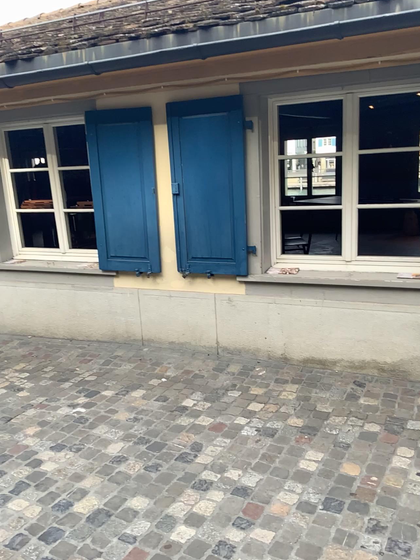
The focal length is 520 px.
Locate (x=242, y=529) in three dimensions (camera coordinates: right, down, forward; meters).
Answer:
(0.13, 1.05, 2.18)

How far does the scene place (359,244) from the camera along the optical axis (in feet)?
12.2

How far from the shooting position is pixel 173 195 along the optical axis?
389cm

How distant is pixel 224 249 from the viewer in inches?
150

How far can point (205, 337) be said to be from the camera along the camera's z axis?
4.10m

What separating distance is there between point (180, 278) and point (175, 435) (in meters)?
1.41

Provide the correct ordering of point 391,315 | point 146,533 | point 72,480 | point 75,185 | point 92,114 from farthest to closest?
1. point 75,185
2. point 92,114
3. point 391,315
4. point 72,480
5. point 146,533

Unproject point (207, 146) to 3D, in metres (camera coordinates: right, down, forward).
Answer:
(-0.02, -0.95, 3.70)

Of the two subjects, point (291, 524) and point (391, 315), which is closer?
point (291, 524)

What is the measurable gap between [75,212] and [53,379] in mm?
1558

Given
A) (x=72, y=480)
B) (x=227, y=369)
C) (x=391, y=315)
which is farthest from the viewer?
(x=227, y=369)

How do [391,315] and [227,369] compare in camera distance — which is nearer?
[391,315]

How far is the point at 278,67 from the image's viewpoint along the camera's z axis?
10.3 feet

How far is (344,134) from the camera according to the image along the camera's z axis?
11.7ft

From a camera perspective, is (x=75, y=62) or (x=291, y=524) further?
(x=75, y=62)

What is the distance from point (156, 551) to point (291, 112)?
112 inches

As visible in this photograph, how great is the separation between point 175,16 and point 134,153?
100 cm

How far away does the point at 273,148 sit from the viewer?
3.68 meters

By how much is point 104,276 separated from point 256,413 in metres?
1.88

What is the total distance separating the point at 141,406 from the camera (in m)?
3.31

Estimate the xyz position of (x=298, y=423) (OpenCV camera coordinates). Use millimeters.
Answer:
(511, 829, 2997)

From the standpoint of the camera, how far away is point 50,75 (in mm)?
3736

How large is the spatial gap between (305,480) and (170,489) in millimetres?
643
